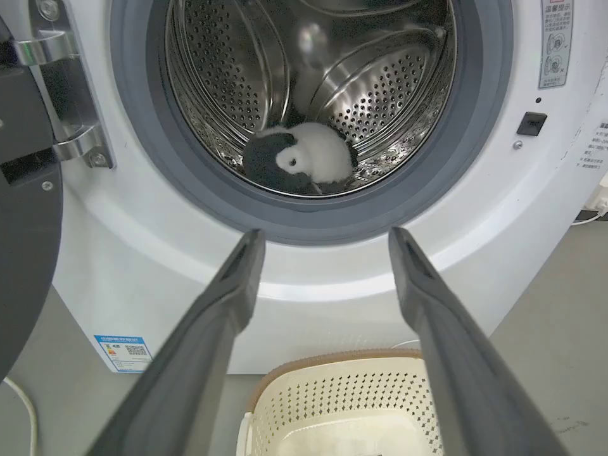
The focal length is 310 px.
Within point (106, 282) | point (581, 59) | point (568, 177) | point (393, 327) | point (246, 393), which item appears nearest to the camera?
point (581, 59)

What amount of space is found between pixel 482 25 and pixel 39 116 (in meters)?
0.35

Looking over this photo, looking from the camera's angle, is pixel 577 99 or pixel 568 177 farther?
pixel 568 177

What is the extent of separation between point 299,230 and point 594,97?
31.2 cm

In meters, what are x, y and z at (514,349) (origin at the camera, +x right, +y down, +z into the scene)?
(0.443, 0.259, 0.616)

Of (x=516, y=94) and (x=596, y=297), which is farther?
(x=596, y=297)

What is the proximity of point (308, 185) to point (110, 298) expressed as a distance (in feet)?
1.07

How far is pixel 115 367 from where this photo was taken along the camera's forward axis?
51.8cm

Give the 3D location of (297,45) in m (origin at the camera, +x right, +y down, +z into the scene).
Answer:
(-0.014, -0.344, 0.576)

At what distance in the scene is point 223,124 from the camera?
669mm

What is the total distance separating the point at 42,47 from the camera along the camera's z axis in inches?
8.89

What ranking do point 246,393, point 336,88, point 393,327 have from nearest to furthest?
point 393,327 → point 246,393 → point 336,88

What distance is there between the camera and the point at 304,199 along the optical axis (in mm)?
428

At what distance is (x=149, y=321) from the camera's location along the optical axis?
0.44m

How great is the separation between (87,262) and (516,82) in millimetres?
479

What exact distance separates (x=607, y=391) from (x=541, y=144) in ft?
1.99

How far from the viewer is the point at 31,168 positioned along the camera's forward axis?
0.829ft

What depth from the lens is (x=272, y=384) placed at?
0.41 meters

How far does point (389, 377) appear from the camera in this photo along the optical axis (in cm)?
46.2

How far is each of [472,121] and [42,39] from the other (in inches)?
13.79

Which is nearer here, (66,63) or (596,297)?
(66,63)

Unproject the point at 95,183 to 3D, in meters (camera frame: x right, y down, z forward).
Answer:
(-0.208, -0.044, 0.322)

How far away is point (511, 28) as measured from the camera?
0.744 ft
